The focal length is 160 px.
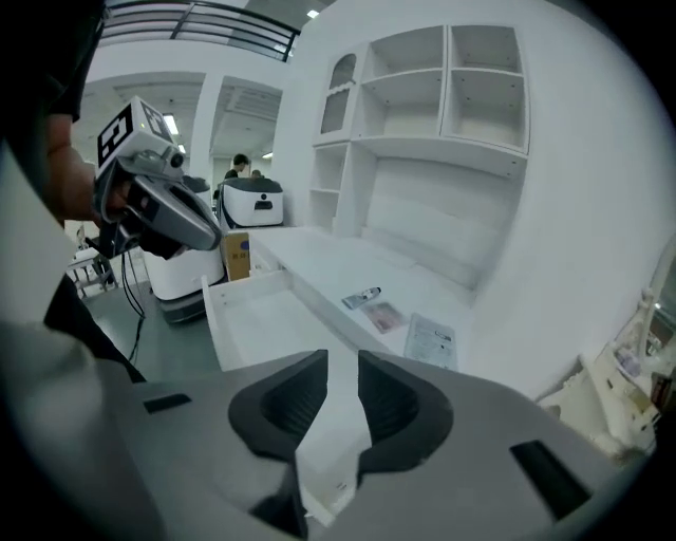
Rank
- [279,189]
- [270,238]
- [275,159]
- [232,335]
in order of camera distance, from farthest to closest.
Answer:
[275,159] > [279,189] > [270,238] > [232,335]

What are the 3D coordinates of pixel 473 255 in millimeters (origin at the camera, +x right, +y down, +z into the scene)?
(586, -71, 574)

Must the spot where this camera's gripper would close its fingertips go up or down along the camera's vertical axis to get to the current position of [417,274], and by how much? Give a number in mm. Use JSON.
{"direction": "up", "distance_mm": 41}

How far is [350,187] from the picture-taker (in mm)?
759

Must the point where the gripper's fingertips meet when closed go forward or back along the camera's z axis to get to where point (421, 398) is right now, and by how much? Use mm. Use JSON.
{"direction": "back", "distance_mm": 57}

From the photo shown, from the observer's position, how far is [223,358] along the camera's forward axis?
0.712 ft

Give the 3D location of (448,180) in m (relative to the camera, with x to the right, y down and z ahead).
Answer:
(0.492, -0.413, 0.580)

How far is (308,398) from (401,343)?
262mm

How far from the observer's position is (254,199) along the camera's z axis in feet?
3.844

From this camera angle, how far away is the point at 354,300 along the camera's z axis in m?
0.379

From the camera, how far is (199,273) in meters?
0.998

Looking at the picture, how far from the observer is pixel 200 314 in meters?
1.056

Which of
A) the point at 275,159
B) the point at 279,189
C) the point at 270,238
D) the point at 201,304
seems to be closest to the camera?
the point at 270,238

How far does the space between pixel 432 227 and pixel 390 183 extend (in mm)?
339

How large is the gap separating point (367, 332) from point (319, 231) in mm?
744

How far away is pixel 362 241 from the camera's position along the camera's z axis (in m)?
0.895

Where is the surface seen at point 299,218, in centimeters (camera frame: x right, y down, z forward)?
(-38.9, -51.6, 147.9)

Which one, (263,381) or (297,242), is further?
(297,242)

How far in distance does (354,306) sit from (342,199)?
23.64 inches

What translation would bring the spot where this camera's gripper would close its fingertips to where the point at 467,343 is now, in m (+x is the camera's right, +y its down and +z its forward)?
(0.316, 0.123, 0.198)

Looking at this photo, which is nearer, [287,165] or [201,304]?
[201,304]

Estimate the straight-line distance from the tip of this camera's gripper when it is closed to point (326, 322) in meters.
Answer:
0.392

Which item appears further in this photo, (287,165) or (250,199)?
(287,165)

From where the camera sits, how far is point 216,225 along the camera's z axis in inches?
5.35

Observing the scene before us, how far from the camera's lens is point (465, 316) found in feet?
1.330

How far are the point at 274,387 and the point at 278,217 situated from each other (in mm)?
1608

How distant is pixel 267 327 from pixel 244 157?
270.3 cm
